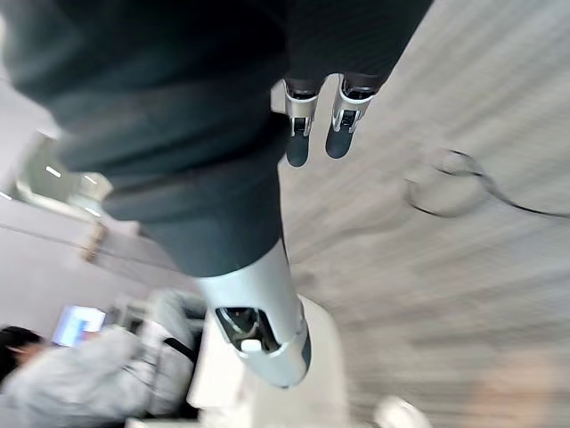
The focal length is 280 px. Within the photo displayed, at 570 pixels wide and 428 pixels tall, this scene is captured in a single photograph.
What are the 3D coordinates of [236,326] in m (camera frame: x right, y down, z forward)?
(-0.015, 0.042, 0.118)

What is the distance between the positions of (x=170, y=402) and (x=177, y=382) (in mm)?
66

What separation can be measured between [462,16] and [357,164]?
59.4 cm

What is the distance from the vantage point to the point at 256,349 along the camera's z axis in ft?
0.424

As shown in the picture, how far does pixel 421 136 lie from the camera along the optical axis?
3.167ft

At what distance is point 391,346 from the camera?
2.716 feet

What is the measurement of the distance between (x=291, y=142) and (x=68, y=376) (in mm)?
1163

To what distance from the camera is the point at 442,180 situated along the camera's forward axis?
847 mm

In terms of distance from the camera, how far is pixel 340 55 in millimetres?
77

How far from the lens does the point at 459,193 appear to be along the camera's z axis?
78.9 cm

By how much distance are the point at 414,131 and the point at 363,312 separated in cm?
65.9

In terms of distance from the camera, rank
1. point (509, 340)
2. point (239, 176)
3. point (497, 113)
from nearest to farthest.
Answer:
point (239, 176) → point (509, 340) → point (497, 113)

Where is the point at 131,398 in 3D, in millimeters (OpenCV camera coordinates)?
(-487, 590, 964)

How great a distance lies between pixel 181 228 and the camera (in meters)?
0.066

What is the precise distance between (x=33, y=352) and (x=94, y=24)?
1450 mm

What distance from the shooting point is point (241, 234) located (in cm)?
7.8

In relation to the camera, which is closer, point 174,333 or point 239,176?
point 239,176

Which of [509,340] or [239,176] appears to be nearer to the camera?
[239,176]

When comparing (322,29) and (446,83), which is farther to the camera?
(446,83)

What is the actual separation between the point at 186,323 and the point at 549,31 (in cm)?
155.6

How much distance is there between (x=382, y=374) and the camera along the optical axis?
32.65 inches

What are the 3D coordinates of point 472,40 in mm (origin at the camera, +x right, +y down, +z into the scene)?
(636, -593, 891)

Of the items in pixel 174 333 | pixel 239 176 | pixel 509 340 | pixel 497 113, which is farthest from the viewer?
pixel 174 333
